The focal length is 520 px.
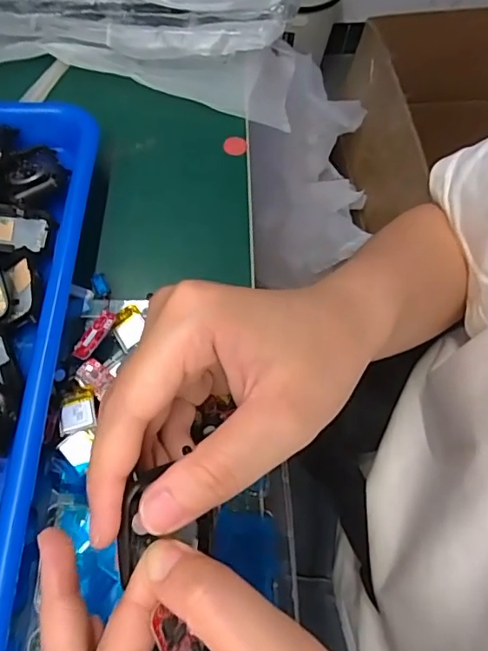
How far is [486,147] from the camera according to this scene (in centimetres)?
32.8

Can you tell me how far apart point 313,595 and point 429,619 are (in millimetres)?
121

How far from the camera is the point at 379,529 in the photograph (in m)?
0.335

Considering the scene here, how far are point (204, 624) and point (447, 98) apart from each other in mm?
976

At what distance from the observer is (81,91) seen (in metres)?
0.359

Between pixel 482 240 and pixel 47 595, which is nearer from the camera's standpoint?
pixel 47 595

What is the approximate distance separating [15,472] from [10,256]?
0.385 ft

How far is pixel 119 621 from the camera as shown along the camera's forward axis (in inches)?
6.04

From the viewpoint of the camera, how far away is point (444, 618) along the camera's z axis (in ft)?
0.902

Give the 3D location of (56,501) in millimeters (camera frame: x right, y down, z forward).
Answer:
(-89, 81, 235)

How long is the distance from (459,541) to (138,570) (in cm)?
16.9

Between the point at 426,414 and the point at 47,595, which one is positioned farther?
the point at 426,414

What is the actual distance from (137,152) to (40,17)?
5.04 inches

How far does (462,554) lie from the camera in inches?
10.42

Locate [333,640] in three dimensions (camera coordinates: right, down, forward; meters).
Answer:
(0.054, 0.210, 0.375)

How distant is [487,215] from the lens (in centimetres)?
30.3

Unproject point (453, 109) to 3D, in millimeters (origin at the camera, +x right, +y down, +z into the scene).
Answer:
(350, -377, 946)

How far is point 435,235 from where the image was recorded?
33.7 cm

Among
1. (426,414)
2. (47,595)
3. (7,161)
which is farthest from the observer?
(426,414)

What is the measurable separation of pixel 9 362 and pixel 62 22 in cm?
26.9

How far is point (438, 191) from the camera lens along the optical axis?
1.156ft

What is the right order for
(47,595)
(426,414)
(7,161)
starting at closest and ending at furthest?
1. (47,595)
2. (7,161)
3. (426,414)
